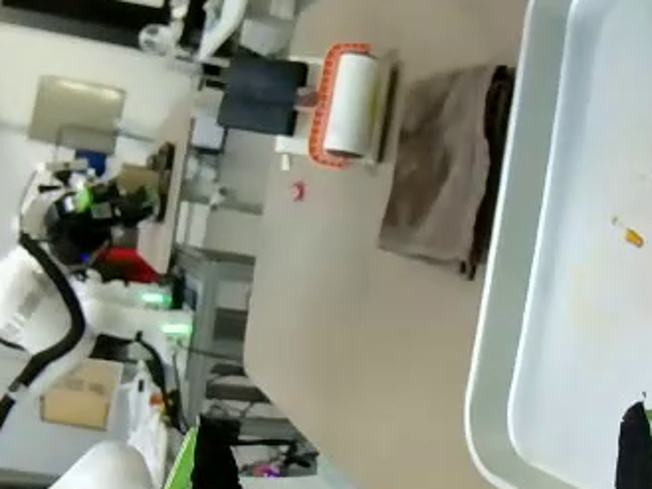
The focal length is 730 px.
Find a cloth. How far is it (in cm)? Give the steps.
Position in the image: (450, 143)
Edge pixels: (430, 261), (464, 70)
Apparent size = √((464 - 430)² + (261 - 70)²) = 194 px
Real size ≈ 16.2 cm
Distance = focal length × real size / apparent size = 730 × 16.2 / 194 = 61.0 cm
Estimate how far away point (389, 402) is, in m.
0.656
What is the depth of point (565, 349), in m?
0.436
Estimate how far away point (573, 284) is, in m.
0.440
